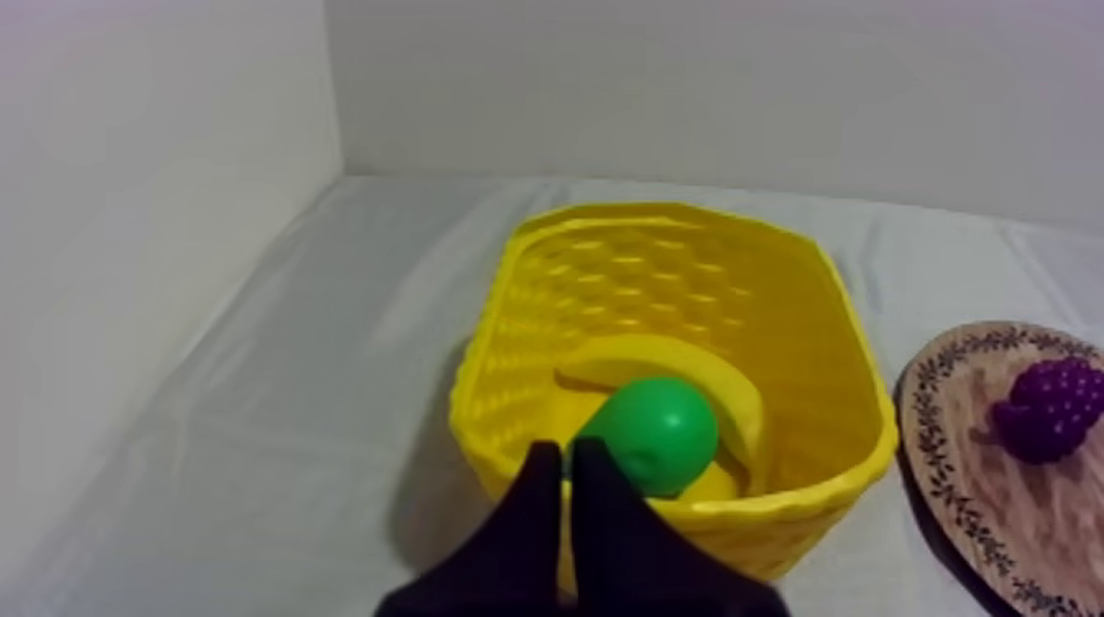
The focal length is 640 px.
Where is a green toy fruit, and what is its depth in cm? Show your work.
Location: (653, 422)
Edges: (613, 393), (703, 470)
Span in pixels = √((703 - 613)² + (470 - 393)²) = 118 px
True span ≈ 6.1 cm
Distance = focal length · true span / span in pixels = 640 · 6.1 / 118 = 33.1 cm
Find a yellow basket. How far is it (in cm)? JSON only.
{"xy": [687, 273], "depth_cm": 40.3}
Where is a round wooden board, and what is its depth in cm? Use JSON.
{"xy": [1017, 512], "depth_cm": 28.7}
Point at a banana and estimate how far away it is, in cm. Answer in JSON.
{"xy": [618, 358], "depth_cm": 39.3}
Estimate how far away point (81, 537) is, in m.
0.314
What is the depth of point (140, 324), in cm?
41.3
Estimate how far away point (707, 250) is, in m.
0.393
